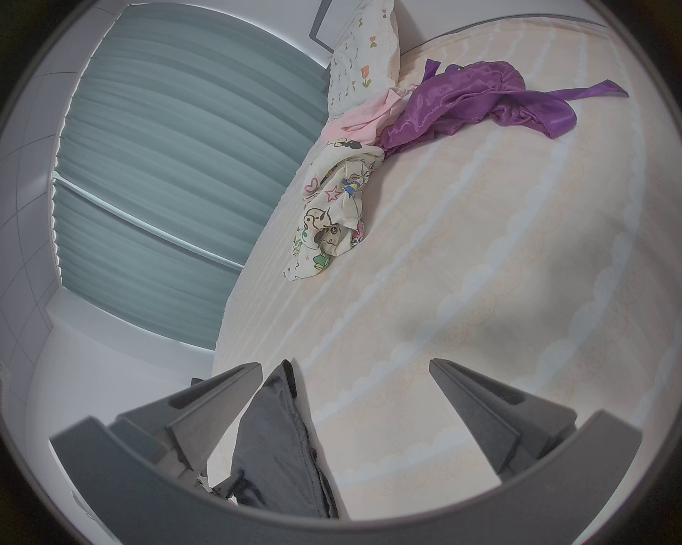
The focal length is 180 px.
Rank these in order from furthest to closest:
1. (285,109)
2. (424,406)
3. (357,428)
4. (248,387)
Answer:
(285,109)
(357,428)
(424,406)
(248,387)

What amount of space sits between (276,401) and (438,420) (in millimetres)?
219

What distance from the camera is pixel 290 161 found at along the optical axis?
1278 millimetres

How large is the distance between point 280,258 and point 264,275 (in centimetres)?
14.0

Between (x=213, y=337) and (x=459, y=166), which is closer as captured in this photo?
(x=459, y=166)

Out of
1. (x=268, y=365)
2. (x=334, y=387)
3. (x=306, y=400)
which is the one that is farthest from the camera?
(x=268, y=365)

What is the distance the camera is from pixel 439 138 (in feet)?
0.658

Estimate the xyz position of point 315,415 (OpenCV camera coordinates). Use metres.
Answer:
(-0.030, 0.177, 0.193)

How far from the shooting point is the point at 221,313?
1.904 m

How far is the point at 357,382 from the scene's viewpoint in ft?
0.555

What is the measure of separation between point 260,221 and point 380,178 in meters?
1.444

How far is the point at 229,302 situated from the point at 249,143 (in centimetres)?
123.0

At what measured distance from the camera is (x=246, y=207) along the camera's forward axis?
1.375 meters

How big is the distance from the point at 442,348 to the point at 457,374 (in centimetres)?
6.4

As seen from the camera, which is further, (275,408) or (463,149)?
(275,408)

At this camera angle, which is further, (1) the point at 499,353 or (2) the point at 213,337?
(2) the point at 213,337

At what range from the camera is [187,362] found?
5.942 feet

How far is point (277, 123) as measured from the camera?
1081 millimetres

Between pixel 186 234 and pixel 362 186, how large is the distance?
5.744 feet

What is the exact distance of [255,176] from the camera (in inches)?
49.46

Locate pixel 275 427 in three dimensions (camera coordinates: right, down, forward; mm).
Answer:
(-91, 217, 203)

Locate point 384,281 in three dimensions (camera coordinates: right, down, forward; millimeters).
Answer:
(47, 9, 195)

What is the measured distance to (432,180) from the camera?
7.46 inches
